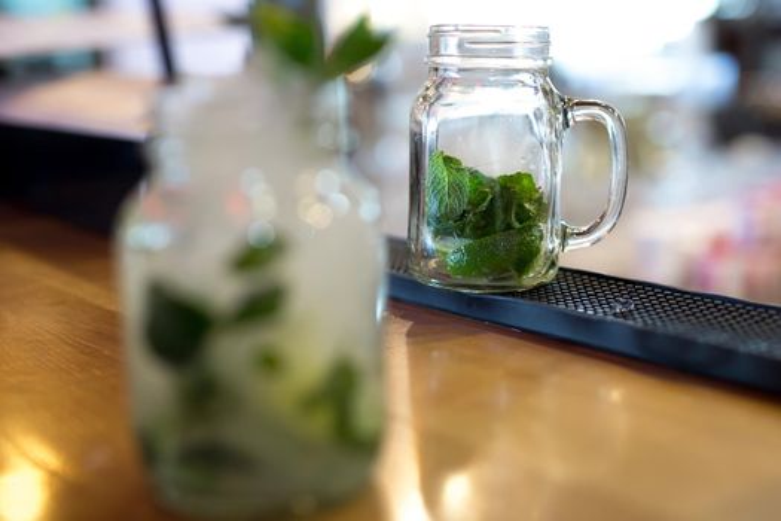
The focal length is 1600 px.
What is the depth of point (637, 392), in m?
0.723
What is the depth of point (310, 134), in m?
0.592
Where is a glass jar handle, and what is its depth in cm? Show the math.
Position in the image: (615, 174)
Opposite edges: (595, 241), (603, 103)
Size in pixels = √((603 − 595)² + (241 − 103)²) = 138 px
Physical size ≈ 7.4 cm
Depth = focal length × physical size / size in pixels = 1600 × 7.4 / 138 = 85.8 cm
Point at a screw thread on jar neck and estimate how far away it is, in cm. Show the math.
Position in the image: (488, 46)
Opposite edges: (429, 46), (549, 46)
Size in pixels = 549 − 429 = 120 px
Physical size ≈ 6.3 cm
Depth = focal length × physical size / size in pixels = 1600 × 6.3 / 120 = 84.0 cm
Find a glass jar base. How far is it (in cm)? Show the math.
Position in the image: (485, 283)
Opposite edges: (415, 279), (555, 276)
Size in pixels = √((555 − 415)² + (279 − 276)²) = 140 px
Physical size ≈ 7.3 cm
Depth = focal length × physical size / size in pixels = 1600 × 7.3 / 140 = 83.4 cm
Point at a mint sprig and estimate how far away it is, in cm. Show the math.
Position in the image: (484, 218)
Opposite edges: (429, 170), (533, 261)
Size in pixels = √((533 − 429)² + (261 − 170)²) = 138 px
Physical size ≈ 7.1 cm
Depth = focal length × physical size / size in pixels = 1600 × 7.1 / 138 = 82.3 cm
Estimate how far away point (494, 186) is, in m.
0.822
